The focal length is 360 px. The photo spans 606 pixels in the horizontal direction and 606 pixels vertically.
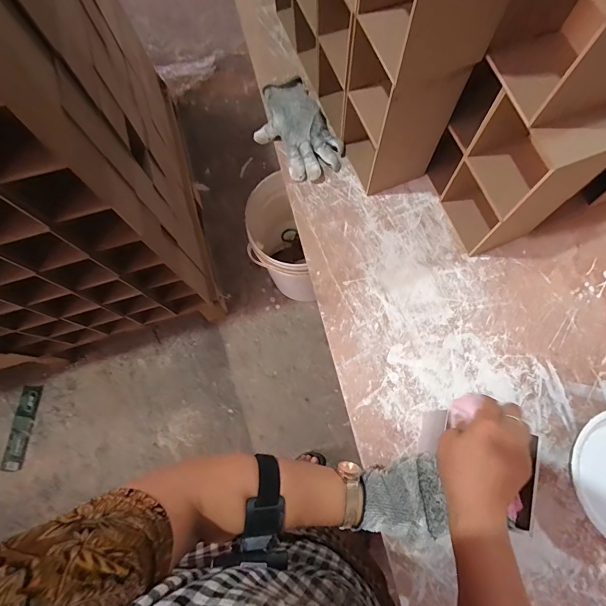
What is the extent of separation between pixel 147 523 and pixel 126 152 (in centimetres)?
75.1

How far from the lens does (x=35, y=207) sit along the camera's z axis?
63.0 cm

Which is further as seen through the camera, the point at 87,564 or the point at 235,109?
the point at 235,109

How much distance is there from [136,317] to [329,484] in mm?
969

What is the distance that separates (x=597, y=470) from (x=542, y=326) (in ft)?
0.686

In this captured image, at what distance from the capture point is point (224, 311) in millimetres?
1292

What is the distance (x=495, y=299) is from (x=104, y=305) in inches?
37.54

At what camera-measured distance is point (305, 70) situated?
70.2 cm

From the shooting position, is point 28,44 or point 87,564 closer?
point 87,564

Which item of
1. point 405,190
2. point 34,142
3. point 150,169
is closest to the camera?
point 34,142

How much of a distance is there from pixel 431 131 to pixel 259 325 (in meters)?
0.917

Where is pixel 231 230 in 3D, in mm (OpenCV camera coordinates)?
(-265, -271, 1398)

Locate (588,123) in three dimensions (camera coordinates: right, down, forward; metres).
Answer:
(0.308, -0.192, 0.380)

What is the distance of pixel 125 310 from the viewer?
42.16 inches

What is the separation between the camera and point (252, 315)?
4.314ft

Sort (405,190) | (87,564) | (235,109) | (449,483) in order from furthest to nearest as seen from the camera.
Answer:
(235,109)
(405,190)
(449,483)
(87,564)

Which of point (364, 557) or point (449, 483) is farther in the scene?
point (364, 557)

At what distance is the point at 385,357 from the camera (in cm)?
53.6

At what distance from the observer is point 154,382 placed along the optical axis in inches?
50.69

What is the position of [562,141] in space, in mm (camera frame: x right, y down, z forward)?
(281, -173, 382)

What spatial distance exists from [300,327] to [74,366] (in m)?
0.846

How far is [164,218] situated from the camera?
998 mm

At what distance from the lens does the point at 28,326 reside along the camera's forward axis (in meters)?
1.020
